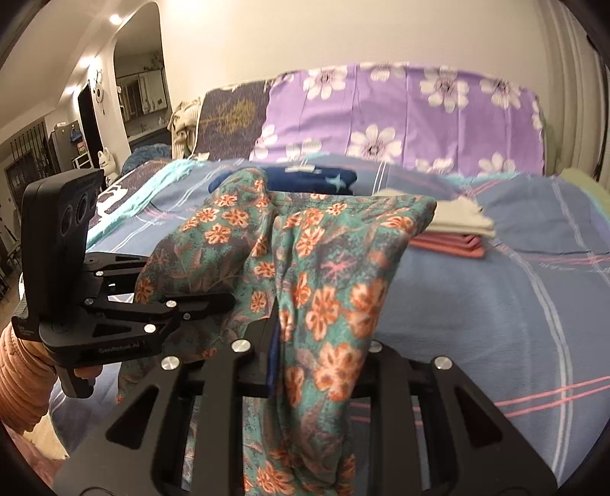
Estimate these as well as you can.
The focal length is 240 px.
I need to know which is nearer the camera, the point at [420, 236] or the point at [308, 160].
Closer: the point at [420, 236]
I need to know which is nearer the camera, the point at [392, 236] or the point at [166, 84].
Closer: the point at [392, 236]
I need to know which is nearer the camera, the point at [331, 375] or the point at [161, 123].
Closer: the point at [331, 375]
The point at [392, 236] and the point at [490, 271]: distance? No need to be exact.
roughly 298 mm
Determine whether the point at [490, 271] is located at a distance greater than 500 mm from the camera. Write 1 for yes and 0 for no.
0
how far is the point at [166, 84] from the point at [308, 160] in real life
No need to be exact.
Just about 3718 mm.
